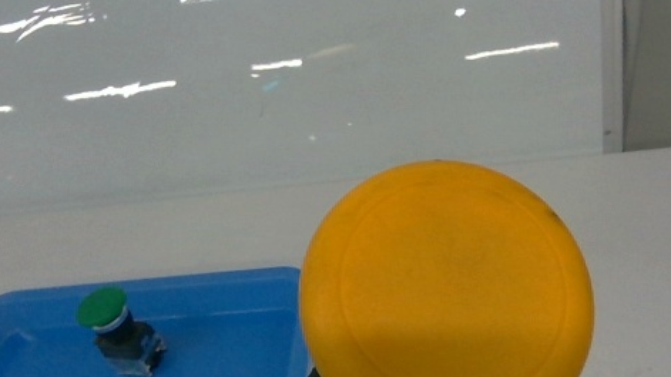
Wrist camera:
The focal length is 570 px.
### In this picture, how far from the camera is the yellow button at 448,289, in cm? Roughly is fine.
roughly 7 cm

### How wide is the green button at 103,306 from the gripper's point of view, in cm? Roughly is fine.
roughly 4 cm

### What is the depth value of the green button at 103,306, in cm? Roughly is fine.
roughly 42 cm

